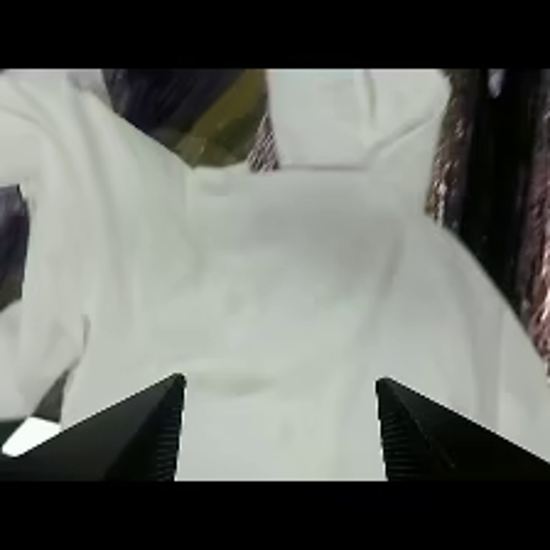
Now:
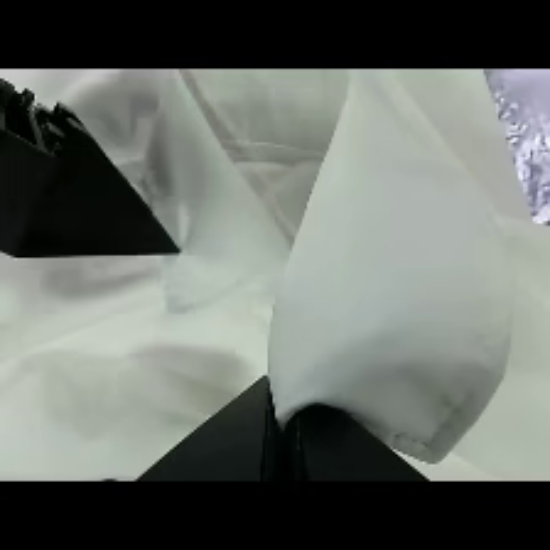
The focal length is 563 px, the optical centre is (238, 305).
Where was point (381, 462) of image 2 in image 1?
on the gripper
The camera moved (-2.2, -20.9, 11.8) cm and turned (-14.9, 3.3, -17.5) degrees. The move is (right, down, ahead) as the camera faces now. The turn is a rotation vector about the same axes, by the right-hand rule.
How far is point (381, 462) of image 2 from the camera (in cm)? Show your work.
Match in image 1: it moves with the camera, so can't triangulate
Depth by eye ≈ 11.1 cm
